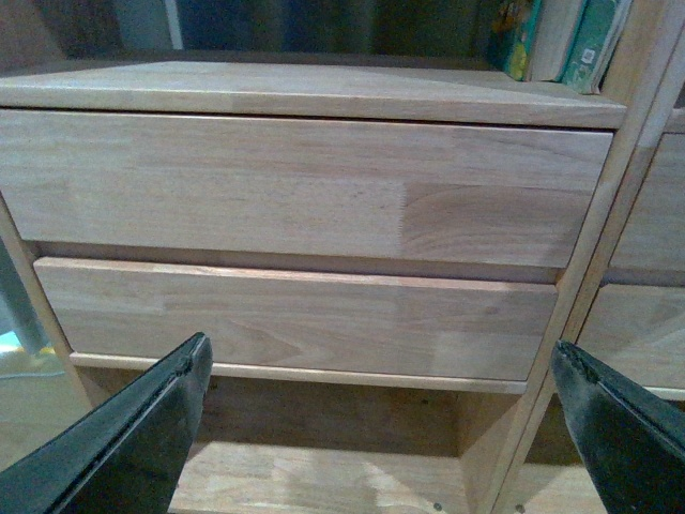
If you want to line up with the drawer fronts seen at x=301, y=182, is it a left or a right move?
left
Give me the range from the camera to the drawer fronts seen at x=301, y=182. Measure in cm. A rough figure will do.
39 centimetres
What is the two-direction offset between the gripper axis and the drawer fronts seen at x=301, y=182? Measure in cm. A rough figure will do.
left 5 centimetres, then down 6 centimetres
